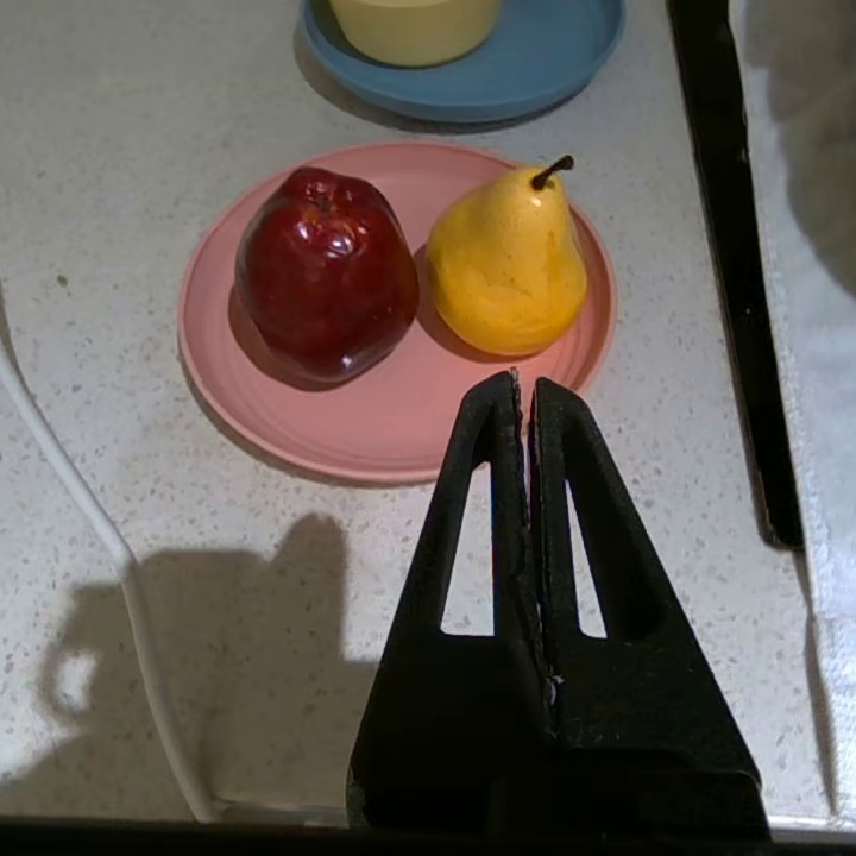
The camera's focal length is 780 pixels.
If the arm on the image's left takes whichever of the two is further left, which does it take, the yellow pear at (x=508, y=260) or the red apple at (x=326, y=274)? the red apple
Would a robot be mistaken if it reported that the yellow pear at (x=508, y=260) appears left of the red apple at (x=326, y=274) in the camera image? yes
